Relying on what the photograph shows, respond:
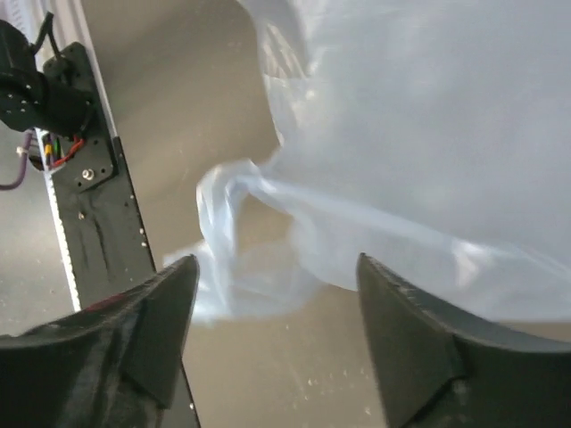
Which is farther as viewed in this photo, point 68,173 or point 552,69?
point 68,173

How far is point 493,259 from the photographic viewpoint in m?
0.290

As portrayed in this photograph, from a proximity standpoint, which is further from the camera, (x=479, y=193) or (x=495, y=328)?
(x=479, y=193)

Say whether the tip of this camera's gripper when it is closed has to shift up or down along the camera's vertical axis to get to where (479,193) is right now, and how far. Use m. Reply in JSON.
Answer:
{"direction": "up", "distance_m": 0.041}

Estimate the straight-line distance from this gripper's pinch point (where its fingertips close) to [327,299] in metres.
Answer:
0.198

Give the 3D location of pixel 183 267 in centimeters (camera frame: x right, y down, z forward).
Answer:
(-3.8, 1.9, 12.9)

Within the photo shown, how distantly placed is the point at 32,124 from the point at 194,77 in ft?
0.609

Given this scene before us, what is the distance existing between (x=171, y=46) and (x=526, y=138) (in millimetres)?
389

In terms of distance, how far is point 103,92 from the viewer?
448mm

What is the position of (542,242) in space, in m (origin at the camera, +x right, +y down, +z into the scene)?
(0.208, 0.021, 0.280)

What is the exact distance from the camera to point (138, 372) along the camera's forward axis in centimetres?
8.9

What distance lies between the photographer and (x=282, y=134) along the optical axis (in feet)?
1.188

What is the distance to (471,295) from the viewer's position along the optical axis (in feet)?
0.962

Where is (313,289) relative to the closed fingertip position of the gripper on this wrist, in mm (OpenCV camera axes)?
(31, 50, 189)

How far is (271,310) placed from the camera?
1.152 feet

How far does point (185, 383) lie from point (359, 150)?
306 mm

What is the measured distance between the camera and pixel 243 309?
362 millimetres

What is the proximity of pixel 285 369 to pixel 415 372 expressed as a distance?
279 millimetres

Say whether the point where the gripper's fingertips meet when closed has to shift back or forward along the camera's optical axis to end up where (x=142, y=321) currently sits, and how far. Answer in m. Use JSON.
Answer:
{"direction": "back", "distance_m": 0.058}

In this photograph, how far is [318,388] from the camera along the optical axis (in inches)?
12.98

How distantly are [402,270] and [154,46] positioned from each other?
38.7 cm

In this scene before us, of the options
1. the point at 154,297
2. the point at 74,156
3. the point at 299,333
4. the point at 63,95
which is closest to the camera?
the point at 154,297

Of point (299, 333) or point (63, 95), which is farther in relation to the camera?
point (63, 95)

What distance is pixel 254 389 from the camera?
13.80 inches

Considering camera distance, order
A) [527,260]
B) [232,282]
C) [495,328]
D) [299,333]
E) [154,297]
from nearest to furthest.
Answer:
[495,328]
[154,297]
[527,260]
[299,333]
[232,282]

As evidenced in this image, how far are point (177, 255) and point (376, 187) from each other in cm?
22.8

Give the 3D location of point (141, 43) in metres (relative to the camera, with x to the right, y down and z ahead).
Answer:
(-0.181, -0.218, 0.434)
